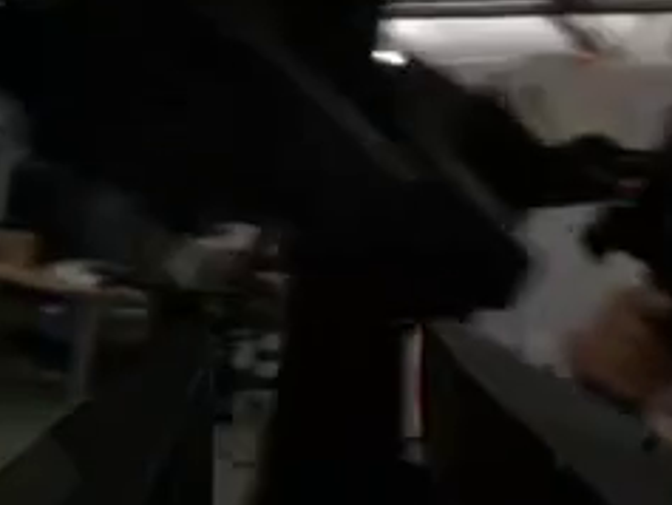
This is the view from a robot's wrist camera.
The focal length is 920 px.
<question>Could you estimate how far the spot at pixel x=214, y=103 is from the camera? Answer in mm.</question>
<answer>Roughly 167 millimetres.</answer>
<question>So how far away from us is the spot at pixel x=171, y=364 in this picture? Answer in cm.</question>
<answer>8.9 centimetres.</answer>
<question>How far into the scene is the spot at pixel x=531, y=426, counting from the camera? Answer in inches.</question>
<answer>It's 3.2 inches away.</answer>
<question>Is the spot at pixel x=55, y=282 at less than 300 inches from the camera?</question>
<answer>yes</answer>
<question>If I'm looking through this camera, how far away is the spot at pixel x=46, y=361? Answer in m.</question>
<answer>Roughly 4.612 metres from the viewpoint.</answer>
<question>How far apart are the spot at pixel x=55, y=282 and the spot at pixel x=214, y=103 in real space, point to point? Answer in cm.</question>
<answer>456.3 centimetres or so.</answer>
